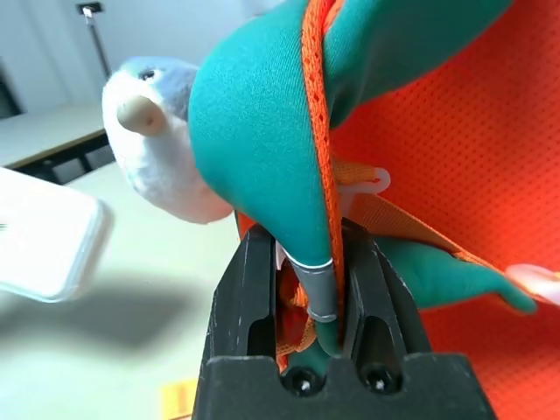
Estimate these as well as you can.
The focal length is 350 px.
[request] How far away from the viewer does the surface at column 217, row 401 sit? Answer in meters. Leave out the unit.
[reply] 0.056
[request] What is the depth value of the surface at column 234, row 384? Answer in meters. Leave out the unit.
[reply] 0.059
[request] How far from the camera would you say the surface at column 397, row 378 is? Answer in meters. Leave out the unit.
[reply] 0.065
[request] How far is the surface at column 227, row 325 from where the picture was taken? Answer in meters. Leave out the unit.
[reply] 0.074
